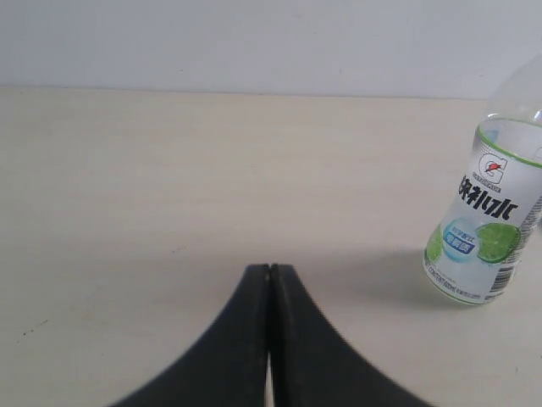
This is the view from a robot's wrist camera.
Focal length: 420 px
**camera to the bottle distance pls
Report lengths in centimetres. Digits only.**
30.7

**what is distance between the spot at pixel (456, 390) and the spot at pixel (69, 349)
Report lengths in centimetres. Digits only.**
26.1

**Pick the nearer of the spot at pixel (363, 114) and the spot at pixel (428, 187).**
spot at pixel (428, 187)

